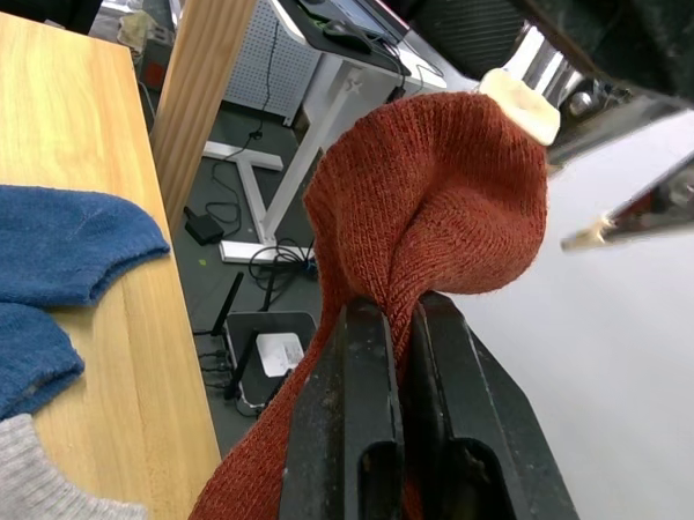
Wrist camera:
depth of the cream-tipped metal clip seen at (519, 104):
10 centimetres.
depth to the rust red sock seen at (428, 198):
10 centimetres.
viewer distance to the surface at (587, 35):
6 centimetres.
